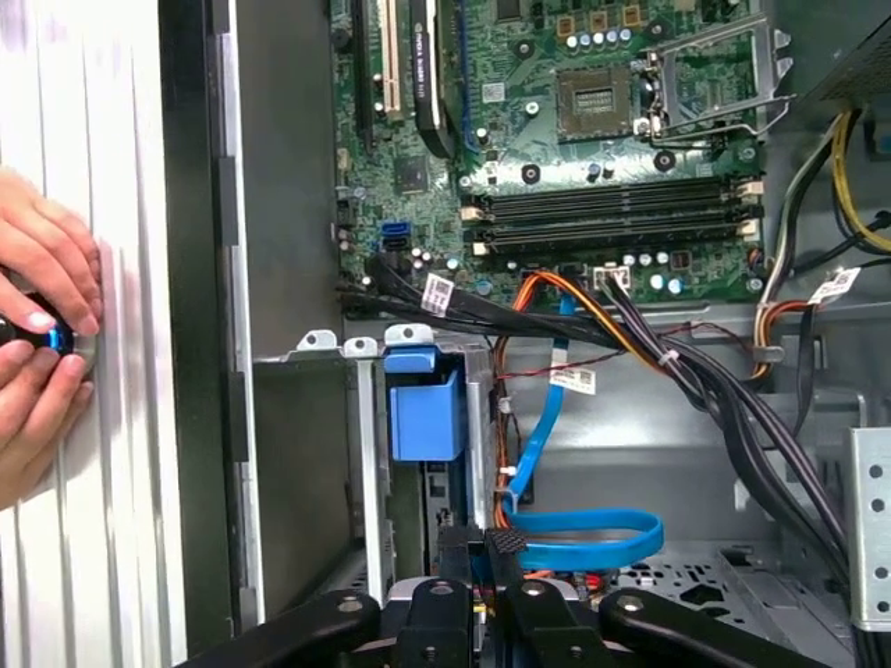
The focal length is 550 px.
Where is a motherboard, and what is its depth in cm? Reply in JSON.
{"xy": [506, 152], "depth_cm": 32.9}
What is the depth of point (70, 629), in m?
0.407
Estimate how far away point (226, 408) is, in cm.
19.2
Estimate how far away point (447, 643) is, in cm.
9.1
